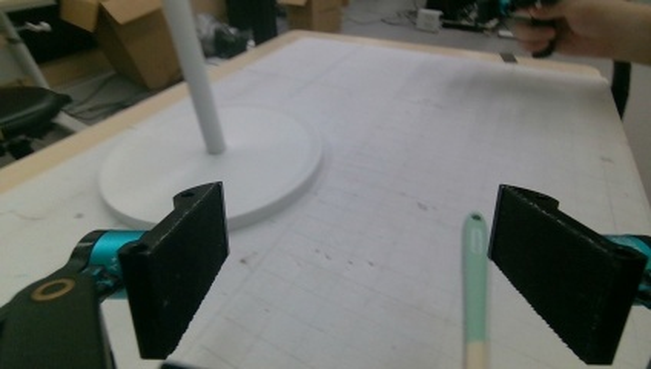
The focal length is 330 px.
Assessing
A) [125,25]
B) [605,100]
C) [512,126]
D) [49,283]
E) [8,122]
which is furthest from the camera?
[125,25]

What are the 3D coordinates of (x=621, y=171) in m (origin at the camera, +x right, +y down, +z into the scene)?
(0.270, -0.012, 0.302)

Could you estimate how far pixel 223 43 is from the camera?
2.40 m

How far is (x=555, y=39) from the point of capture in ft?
1.32

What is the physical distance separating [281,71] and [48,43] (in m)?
2.40

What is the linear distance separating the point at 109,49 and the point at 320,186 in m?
2.33

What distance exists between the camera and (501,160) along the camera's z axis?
1.046 feet

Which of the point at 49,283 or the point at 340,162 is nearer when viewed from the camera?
the point at 49,283

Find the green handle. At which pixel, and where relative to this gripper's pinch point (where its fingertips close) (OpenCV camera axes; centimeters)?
[475, 285], offset (8.6, 5.7, 9.9)

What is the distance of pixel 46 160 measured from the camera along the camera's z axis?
34.0 centimetres

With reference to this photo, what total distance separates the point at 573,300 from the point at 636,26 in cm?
45.4

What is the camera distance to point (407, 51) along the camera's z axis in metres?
0.58

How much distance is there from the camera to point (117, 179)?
29.0 cm

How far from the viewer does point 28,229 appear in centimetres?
26.2

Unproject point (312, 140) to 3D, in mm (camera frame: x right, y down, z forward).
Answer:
(-13, -44, 335)

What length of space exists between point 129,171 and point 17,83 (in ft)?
5.84

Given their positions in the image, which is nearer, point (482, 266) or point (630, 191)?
point (482, 266)

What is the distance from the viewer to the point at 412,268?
0.23 m
